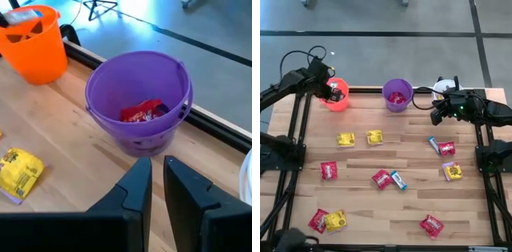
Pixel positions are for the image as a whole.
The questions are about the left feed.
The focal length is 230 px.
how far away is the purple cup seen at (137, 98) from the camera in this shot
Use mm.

416 mm

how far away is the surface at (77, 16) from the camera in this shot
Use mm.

2458 mm

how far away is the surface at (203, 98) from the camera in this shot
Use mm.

1535 mm

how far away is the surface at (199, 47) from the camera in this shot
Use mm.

1873 mm

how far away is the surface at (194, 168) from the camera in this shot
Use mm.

354 mm

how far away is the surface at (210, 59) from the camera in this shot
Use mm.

1759 mm

